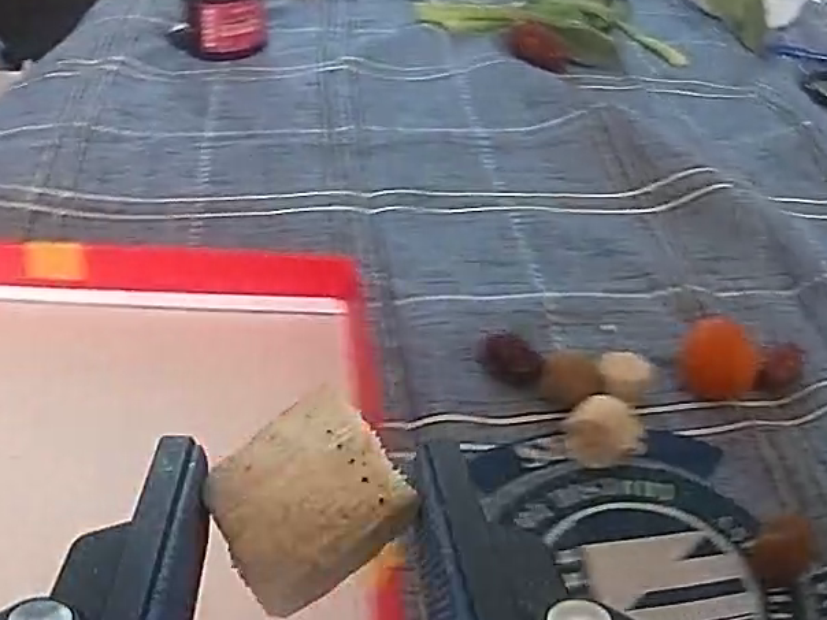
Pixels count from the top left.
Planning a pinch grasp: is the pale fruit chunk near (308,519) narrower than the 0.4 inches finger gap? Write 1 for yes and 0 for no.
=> 0
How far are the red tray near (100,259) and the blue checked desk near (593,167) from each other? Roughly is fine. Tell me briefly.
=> approx 11 inches
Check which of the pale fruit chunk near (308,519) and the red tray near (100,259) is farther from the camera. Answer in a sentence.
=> That's the red tray.
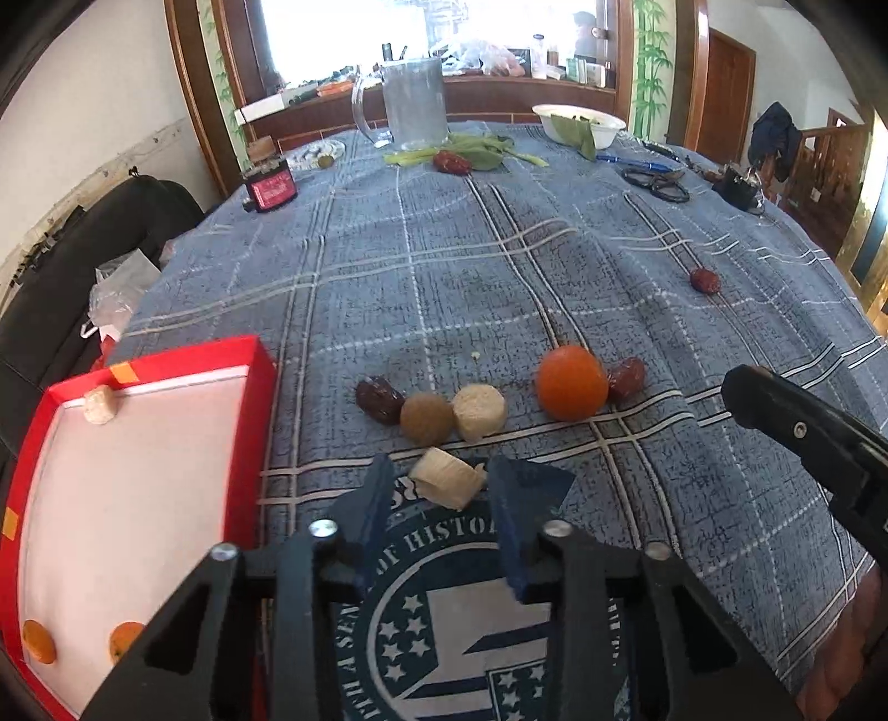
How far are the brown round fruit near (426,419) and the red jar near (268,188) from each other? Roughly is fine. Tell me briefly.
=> approx 14 inches
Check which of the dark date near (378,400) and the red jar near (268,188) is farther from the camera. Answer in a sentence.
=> That's the red jar.
